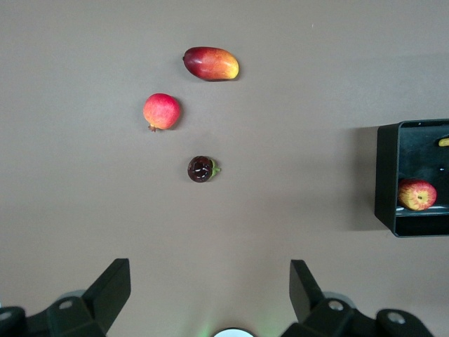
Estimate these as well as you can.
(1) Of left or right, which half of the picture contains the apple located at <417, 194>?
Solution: right
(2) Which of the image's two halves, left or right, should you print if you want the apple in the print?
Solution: right
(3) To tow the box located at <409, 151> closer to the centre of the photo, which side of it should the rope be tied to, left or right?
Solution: left
